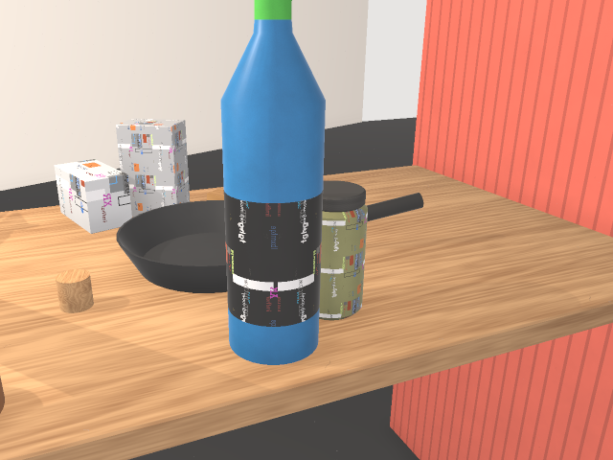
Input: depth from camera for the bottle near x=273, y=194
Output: The bottle near x=273, y=194 sits about 44.9 centimeters away.
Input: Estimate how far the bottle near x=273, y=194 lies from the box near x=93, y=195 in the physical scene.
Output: ~44.4 centimeters
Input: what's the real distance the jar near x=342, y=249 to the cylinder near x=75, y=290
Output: Straight line: 28.6 centimeters.
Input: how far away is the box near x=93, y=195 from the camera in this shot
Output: It's 79.0 centimeters away.
